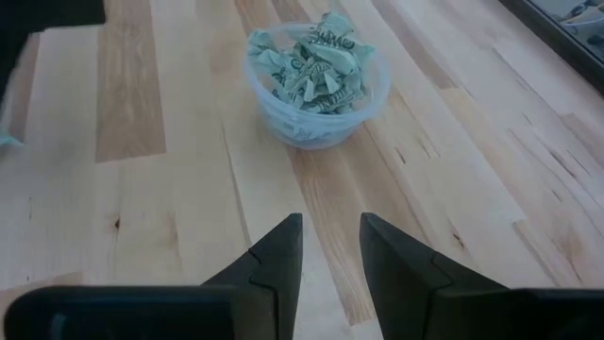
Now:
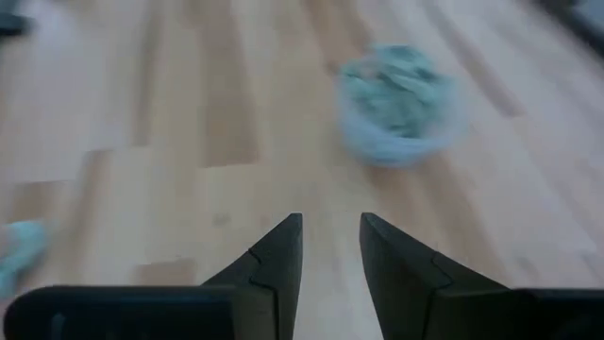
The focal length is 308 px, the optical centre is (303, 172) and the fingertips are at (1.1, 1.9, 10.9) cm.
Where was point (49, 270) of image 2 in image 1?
out of view
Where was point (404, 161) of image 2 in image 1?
[327, 139]
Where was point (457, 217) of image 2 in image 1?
[387, 194]
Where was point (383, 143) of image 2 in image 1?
[299, 121]
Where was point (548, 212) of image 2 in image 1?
[480, 182]
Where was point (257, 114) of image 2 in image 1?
[163, 100]
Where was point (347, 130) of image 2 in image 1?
[262, 112]
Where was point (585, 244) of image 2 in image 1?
[515, 213]
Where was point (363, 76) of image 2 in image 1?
[276, 47]
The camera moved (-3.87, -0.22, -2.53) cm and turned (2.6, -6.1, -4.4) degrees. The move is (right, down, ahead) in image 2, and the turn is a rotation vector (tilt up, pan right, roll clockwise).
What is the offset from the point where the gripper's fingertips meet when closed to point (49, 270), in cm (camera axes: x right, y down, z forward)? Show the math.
Same point in image 1: out of view, so can't triangulate
Estimated depth: about 19.1 cm
Right of the camera: about -16.0 cm
Down from the camera: about 6.2 cm
From the fingertips = (right, down, depth) - fingertips = (-16.0, 6.2, 19.1) - (1.1, 1.9, 10.9) = (-17.1, 4.3, 8.2) cm
Between the fingers? no
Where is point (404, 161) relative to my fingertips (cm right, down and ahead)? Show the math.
Same point in image 1: (327, 139)
Lens distortion: small
With the camera's turn undone = (327, 139) rotated by (-2.6, 6.1, 4.4) degrees = (362, 156)
Parallax in x = 362 - 404 = -42 px
Pixels from centre = 362 - 303 = 59 px
Depth = (focal length * move right - pixels from centre * move ahead) / parallax = (308 * (-3.87) - 59 * (-2.53)) / (-42) = (-1191.96 - (-149.27)) / (-42) = -1042.69 / (-42) = 24.8 cm
Right of the camera = (x - centre x) * depth / focal length = (404 - 303) * 24.8 / 308 = 8.1 cm
Down from the camera = (y - centre y) * depth / focal length = (161 - 172) * 24.8 / 308 = -0.9 cm
From the fingertips = (right, down, depth) - fingertips = (8.1, -0.9, 24.8) - (1.1, 1.9, 10.9) = (7.0, -2.8, 13.9) cm
Between the fingers? no
